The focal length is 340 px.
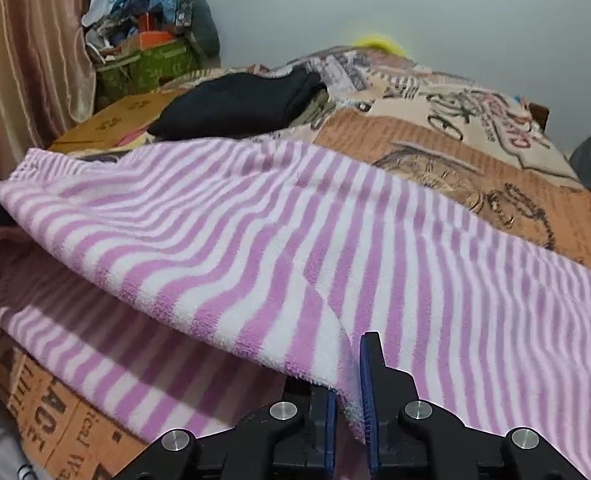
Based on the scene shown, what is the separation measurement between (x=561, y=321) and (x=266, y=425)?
0.687 ft

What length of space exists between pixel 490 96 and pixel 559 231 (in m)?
0.422

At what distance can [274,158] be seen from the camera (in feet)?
0.836

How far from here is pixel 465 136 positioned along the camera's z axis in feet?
1.425

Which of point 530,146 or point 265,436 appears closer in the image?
point 265,436

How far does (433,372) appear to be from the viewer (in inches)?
5.43

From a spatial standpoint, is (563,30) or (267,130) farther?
(563,30)

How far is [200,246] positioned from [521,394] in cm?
17.8

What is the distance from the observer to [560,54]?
43.06 inches

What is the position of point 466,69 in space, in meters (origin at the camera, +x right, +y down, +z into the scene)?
(0.791, -0.848, 1.365)

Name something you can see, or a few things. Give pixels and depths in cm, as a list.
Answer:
- bed (548, 203): 35.1 cm

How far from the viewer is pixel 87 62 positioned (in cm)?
147.2

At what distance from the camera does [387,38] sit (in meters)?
1.421

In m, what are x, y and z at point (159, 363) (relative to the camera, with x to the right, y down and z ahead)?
(-0.062, 0.053, 0.138)

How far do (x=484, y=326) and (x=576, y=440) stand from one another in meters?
0.085

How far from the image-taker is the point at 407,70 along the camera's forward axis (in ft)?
2.516

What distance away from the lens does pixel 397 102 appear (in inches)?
19.62
